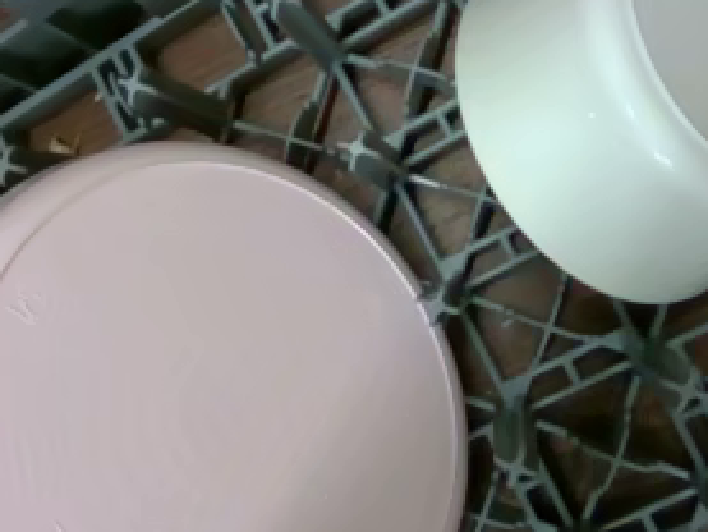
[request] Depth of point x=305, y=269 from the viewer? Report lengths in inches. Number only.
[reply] 10
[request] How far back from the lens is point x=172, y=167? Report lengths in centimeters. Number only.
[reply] 25
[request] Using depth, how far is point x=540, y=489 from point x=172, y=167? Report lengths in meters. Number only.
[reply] 0.19
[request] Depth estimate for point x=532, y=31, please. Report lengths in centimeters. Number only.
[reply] 22
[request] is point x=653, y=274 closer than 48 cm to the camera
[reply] Yep
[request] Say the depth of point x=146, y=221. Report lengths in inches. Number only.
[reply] 9
